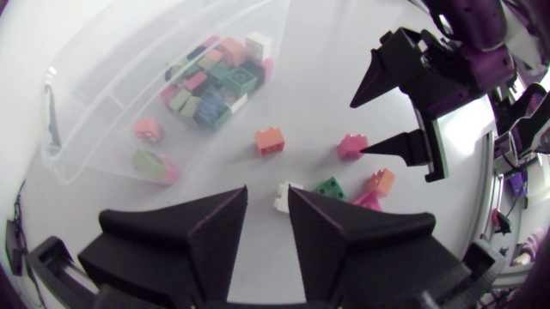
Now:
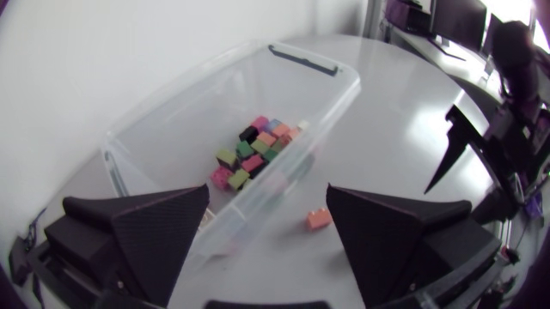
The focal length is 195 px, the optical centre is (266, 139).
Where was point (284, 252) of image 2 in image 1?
[230, 181]
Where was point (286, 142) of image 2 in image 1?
[234, 55]
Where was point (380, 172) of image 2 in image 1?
[350, 94]
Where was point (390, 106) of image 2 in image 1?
[366, 32]
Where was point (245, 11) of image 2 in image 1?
out of view
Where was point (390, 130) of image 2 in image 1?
[365, 53]
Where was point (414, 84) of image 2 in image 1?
[396, 18]
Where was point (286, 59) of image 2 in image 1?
out of view
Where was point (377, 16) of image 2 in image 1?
out of view
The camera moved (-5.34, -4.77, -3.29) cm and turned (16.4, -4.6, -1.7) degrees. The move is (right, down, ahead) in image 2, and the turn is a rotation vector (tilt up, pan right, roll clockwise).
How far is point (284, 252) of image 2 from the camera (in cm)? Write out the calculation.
In image 1: (230, 181)
Lens distortion: too large to triangulate
Estimated depth ≈ 24.6 cm
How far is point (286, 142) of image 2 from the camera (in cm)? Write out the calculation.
In image 1: (234, 55)
Lens distortion: too large to triangulate
Estimated depth ≈ 31.3 cm
